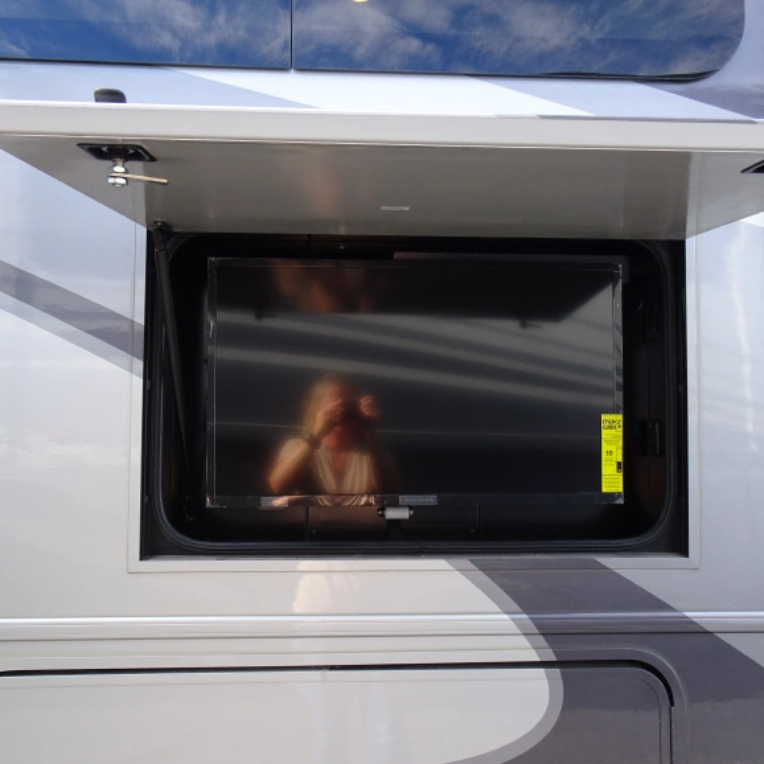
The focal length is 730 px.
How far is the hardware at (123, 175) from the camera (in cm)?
72.7
